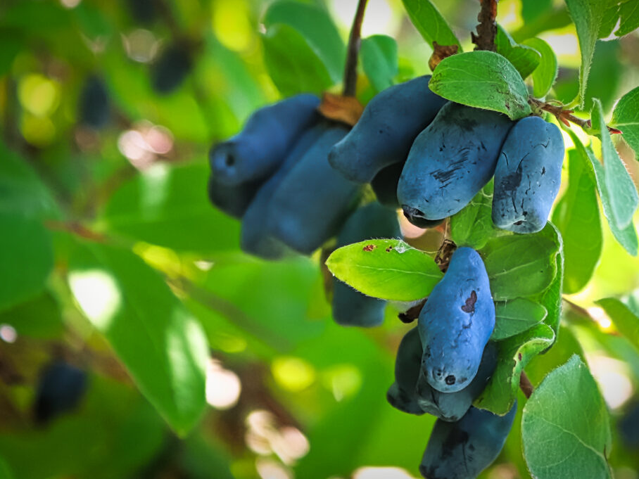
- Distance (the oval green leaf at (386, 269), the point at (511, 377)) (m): 0.025
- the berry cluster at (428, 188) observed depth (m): 0.144
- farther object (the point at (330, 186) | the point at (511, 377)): point at (330, 186)
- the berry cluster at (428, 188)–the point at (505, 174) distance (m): 0.011
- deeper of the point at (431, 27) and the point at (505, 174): point at (431, 27)
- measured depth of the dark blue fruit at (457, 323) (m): 0.139
